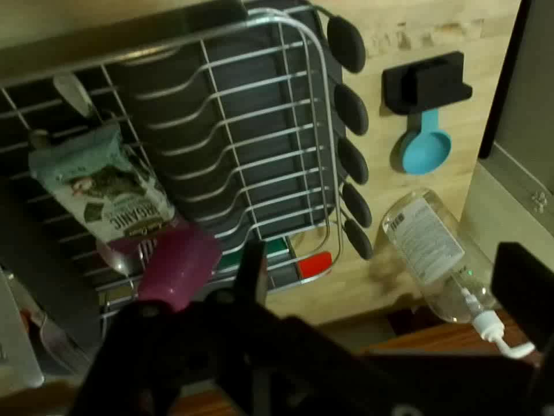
### The cup seen at (179,267) — depth (cm)? Tell me briefly.
Depth: 45.3 cm.

### Point (250,357) — depth (cm)? Tell me briefly.
Depth: 9.6 cm.

### Point (339,271) — depth (cm)? Tell me briefly.
Depth: 72.6 cm.

### Point (422,177) — depth (cm)? Tell me briefly.
Depth: 62.4 cm.

### Point (157,90) — depth (cm)? Tell me briefly.
Depth: 36.8 cm.

### Point (257,121) — depth (cm)? Tell me briefly.
Depth: 47.2 cm.

### Find the real distance, not the image one, between point (422,177) and the cup seen at (179,267). (in cm) Tell me briefly.
The distance is about 37.9 cm.

